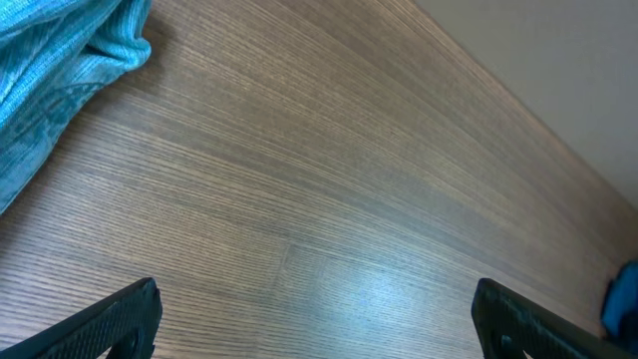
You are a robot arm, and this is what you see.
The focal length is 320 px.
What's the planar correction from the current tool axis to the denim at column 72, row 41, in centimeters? Go 11.9 cm left and 6.4 cm up.
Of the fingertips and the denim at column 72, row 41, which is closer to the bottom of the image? The fingertips are nearer the bottom of the image than the denim at column 72, row 41.
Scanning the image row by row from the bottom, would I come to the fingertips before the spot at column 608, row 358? No.
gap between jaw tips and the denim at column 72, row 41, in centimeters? Looks like 16.7 cm.
